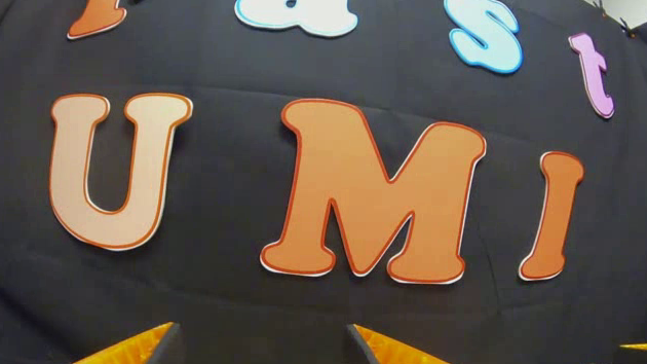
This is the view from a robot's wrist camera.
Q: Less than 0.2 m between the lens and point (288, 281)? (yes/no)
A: no
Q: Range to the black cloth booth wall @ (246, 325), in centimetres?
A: I'd estimate 41.9 cm.
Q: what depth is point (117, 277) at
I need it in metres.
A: Around 0.392 m.
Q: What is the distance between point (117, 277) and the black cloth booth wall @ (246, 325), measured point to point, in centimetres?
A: Close to 20.8 cm.
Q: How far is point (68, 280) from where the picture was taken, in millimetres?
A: It's about 379 mm away.
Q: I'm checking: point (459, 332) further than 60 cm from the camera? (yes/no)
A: no
